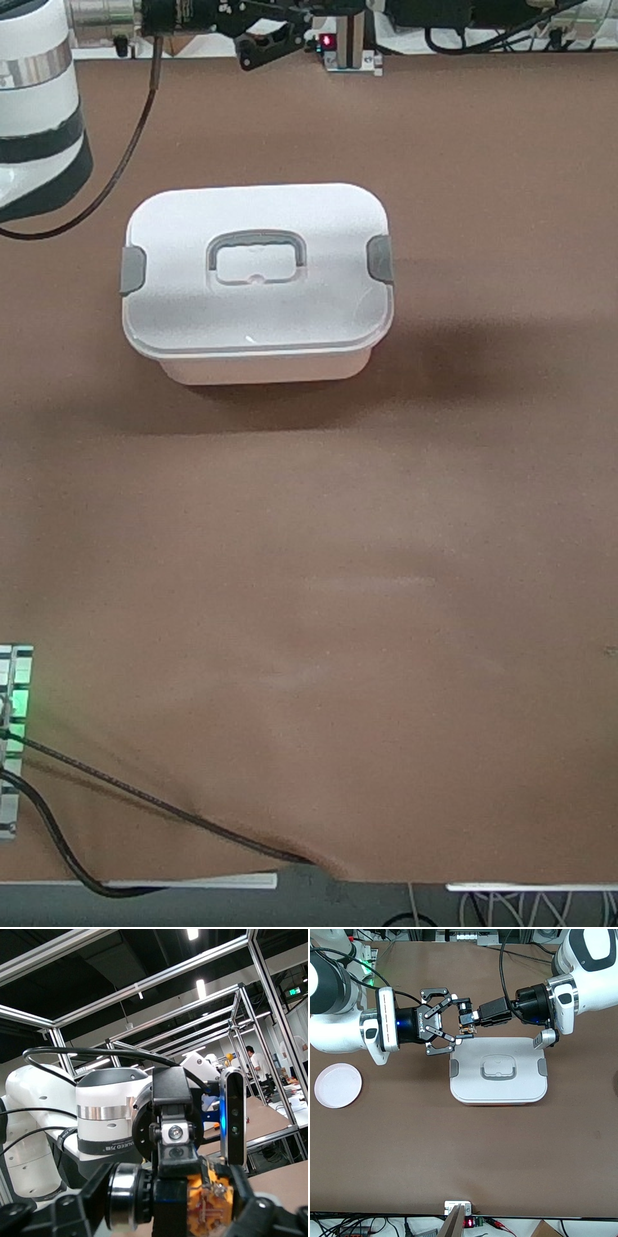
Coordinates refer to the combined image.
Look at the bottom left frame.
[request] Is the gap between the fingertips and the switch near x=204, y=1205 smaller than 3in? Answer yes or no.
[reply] Yes.
